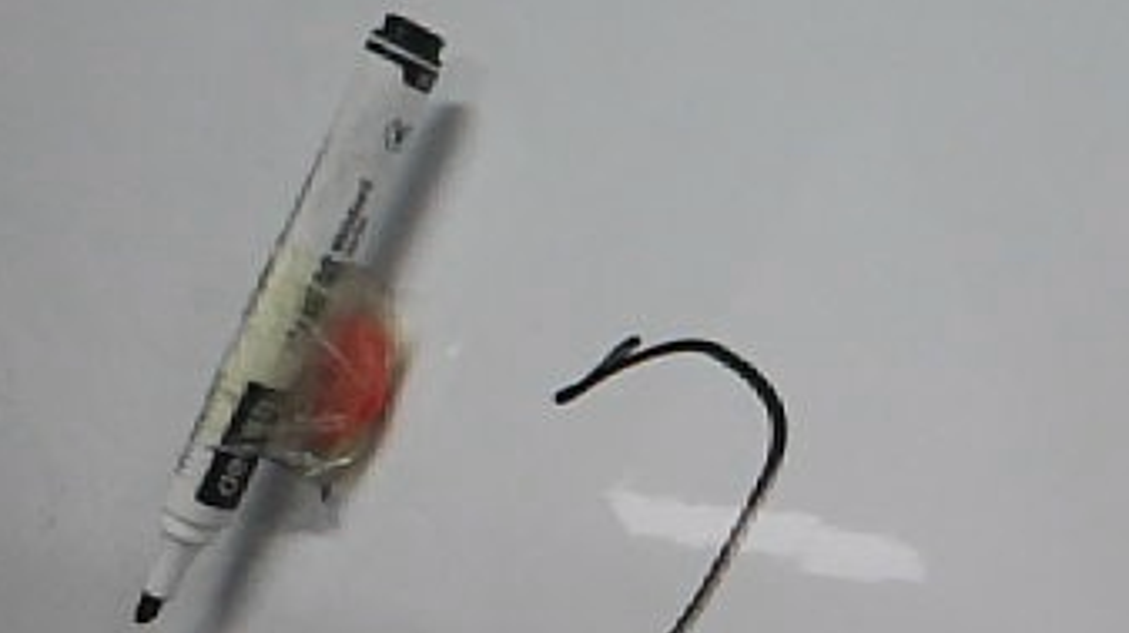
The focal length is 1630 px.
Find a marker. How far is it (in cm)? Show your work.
Pixel: (346, 192)
Opposite edges: (155, 617), (423, 29)
Apparent size = sqrt((423 - 155)**2 + (617 - 29)**2) = 646 px
Real size ~ 14.2 cm
Depth = focal length * real size / apparent size = 1630 * 14.2 / 646 = 35.8 cm
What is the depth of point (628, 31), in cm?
33.6
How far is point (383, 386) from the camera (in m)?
0.352
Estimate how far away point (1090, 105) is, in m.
0.273
